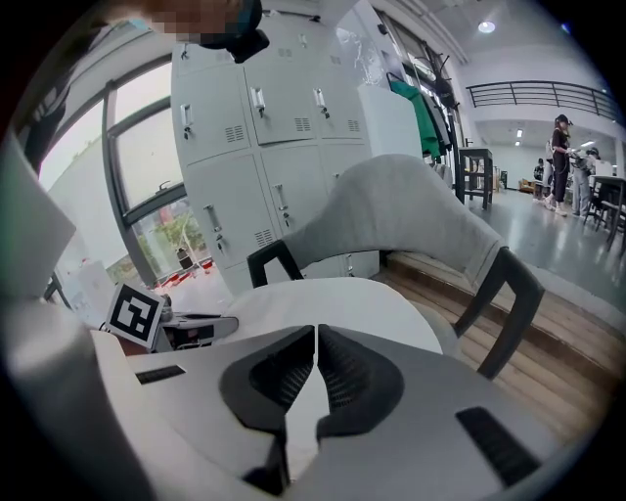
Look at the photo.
Estimate the distance from the camera to the spot at pixel 253,176. Report lengths in cm. Return JSON.
Answer:
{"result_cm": 54.1}
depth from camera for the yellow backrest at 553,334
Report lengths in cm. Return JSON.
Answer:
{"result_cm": null}
Which sits closer to the camera, the spot at pixel 324,236 or the backrest at 401,210, in this frame? Return JSON.
Answer:
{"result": "backrest at 401,210"}
What's the distance from my viewpoint to the spot at pixel 272,251? Report lengths in cm. Return JSON.
Answer:
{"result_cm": 37.4}
